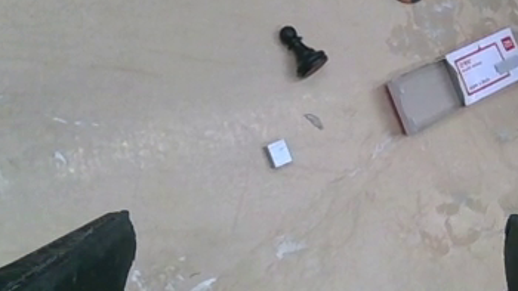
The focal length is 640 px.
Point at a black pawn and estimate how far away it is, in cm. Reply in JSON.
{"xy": [310, 58], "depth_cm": 38.6}
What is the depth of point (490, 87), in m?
0.453
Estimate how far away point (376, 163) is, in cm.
41.4
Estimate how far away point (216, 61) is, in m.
0.374
